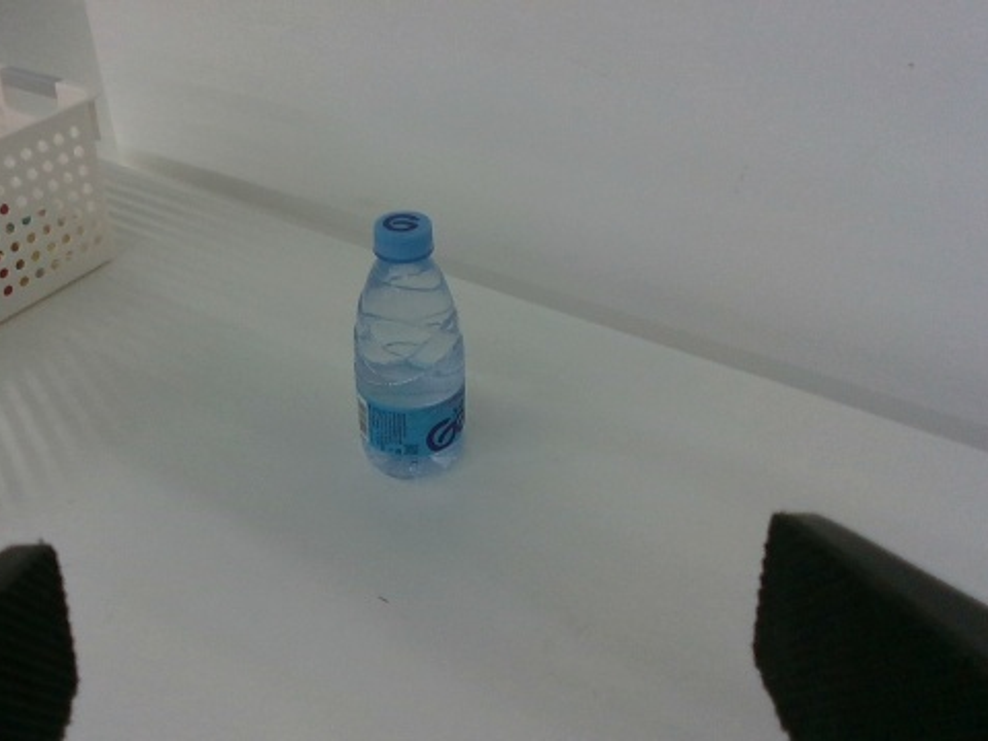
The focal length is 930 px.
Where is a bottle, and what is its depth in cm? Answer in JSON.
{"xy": [406, 328], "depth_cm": 52.0}
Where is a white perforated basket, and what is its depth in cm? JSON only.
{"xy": [31, 194], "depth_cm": 73.1}
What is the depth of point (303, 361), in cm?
68.0
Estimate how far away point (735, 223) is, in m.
0.635
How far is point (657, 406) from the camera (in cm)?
63.4
